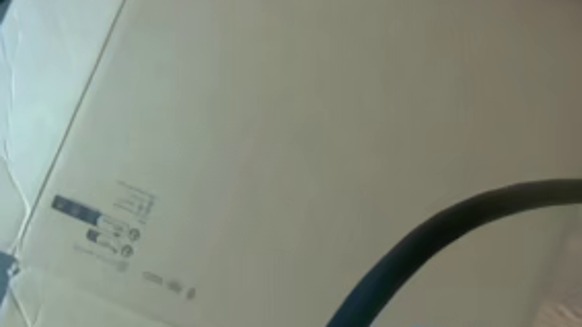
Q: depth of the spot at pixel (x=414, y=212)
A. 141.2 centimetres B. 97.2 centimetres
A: B.
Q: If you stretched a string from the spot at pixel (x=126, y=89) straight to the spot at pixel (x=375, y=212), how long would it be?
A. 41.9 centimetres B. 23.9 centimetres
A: A.
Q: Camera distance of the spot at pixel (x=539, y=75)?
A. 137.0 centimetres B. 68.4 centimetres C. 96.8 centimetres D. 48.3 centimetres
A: C.
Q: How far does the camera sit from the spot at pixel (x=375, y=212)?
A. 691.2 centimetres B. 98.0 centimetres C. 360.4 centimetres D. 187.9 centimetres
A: B.
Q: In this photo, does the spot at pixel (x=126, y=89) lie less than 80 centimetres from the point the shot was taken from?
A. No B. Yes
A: A.
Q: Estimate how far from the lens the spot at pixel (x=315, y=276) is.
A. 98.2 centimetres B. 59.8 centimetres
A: A.
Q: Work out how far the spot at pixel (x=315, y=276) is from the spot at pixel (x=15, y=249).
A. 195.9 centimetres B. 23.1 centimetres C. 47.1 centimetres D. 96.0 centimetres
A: C.
